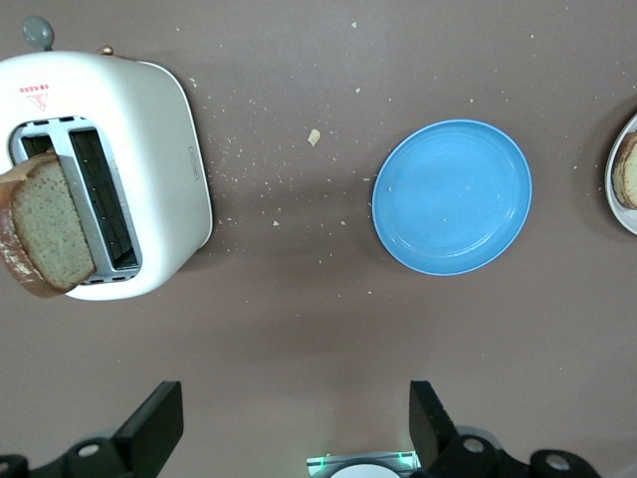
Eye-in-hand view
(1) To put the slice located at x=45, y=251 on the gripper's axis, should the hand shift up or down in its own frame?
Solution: up
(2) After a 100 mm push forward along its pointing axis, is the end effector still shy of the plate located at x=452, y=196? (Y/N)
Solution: Y
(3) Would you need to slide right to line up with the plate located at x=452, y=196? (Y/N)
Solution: Y
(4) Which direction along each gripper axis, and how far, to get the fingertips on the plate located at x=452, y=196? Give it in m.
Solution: right by 0.177 m, up by 0.093 m, forward by 0.340 m
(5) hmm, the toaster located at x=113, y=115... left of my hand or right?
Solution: left
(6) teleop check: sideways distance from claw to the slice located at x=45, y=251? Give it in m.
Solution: left by 0.207 m
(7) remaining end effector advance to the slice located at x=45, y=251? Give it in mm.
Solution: 140 mm
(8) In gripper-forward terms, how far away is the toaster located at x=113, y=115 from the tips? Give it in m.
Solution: 0.165 m
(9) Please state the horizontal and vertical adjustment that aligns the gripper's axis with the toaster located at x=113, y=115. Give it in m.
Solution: left by 0.162 m, up by 0.154 m
